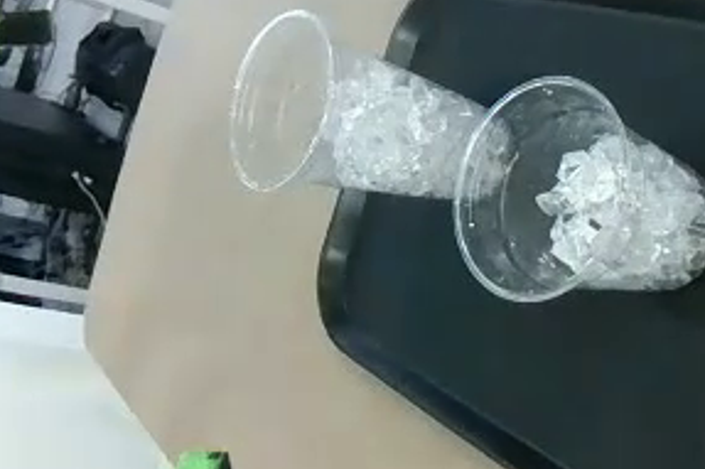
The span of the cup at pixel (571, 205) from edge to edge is 10.7 centimeters.
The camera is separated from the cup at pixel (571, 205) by 38.6 centimeters.
